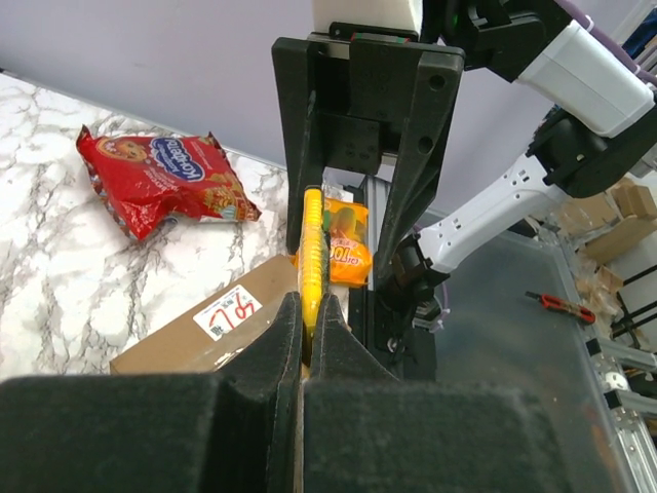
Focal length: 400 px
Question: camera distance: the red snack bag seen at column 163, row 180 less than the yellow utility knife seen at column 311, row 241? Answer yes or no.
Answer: No

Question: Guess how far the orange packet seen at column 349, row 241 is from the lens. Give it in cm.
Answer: 66.0 centimeters

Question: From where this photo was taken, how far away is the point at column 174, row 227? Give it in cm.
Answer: 63.8 centimeters

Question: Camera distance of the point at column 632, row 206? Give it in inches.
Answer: 84.4 inches

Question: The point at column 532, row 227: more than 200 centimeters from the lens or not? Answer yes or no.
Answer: No

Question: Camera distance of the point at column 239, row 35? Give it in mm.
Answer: 668 millimeters

